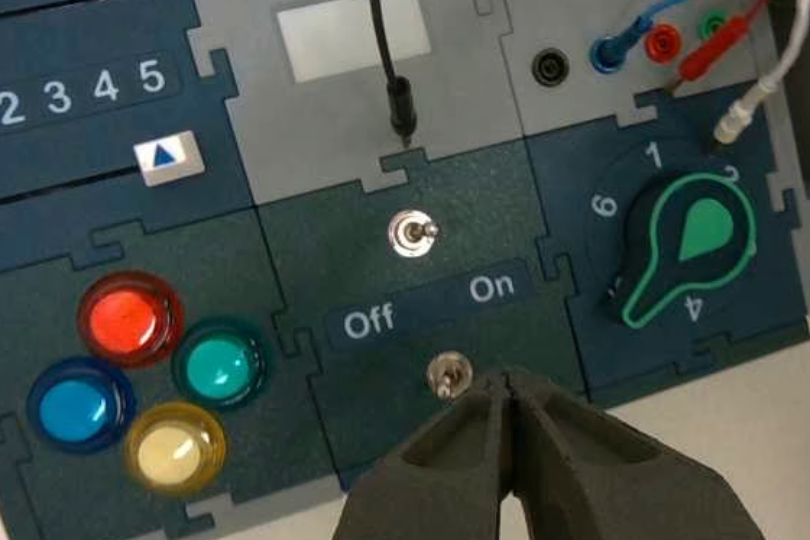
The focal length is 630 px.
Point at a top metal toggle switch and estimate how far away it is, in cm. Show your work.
Position in the image: (412, 235)
Opposite edges: (388, 234), (437, 234)
Size in pixels = 437 - 388 = 49 px
Actual size ≈ 1.8 cm
Depth = focal length × actual size / size in pixels = 630 × 1.8 / 49 = 23.1 cm
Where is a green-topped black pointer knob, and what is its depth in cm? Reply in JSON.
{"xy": [696, 246], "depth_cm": 22.6}
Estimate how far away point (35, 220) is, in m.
0.204
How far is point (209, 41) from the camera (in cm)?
21.0
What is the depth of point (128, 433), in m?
0.214
